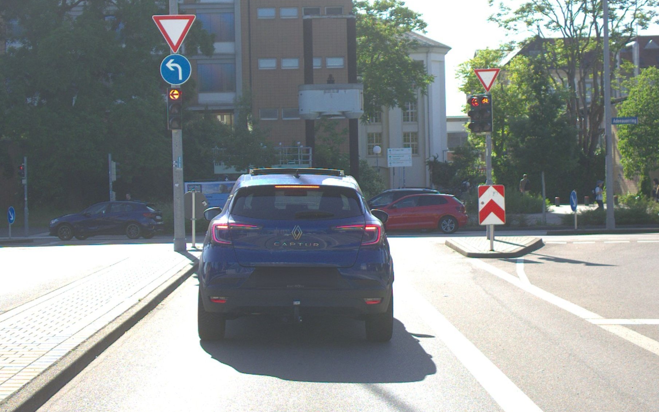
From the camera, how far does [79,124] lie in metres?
61.7

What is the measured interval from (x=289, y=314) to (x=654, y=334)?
397 cm

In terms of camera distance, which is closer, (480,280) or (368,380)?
(368,380)

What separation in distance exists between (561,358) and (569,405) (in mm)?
2255

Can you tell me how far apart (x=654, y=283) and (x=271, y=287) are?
9.57m

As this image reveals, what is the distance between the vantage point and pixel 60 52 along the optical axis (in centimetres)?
6056

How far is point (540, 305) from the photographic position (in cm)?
1533

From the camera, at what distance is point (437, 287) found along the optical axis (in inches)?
694

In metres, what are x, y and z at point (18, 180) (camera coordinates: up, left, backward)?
(1.55, 19.11, -76.60)

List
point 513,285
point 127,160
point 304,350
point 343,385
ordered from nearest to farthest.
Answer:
1. point 343,385
2. point 304,350
3. point 513,285
4. point 127,160

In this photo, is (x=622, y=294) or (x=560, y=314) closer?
(x=560, y=314)

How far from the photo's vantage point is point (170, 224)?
150 ft

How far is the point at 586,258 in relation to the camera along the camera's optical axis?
23.7 m

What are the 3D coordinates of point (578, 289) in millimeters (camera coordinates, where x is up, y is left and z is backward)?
(-1164, -3476, -17497)

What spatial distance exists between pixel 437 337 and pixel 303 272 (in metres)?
1.94

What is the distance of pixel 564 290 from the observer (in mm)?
17421

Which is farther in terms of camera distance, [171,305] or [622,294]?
[622,294]

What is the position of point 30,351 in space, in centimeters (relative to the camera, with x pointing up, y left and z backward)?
(-116, 241, -1008)

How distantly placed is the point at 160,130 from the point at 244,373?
177 ft

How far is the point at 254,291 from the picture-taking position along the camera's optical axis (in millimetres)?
10774

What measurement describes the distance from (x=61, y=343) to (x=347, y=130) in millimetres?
68140

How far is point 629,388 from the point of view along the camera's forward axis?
9.35 meters

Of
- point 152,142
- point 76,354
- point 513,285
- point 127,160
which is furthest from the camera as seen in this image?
point 152,142
